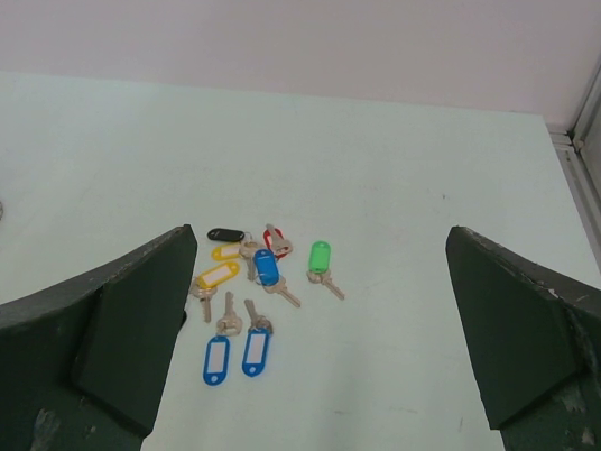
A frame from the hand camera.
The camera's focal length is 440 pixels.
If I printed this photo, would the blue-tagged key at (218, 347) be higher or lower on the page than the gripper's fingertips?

Lower

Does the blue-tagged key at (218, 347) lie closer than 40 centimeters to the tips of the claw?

Yes

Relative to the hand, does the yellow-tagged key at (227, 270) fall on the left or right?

Left

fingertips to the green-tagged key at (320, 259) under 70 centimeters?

Yes

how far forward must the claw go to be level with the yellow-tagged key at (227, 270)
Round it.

15 centimeters

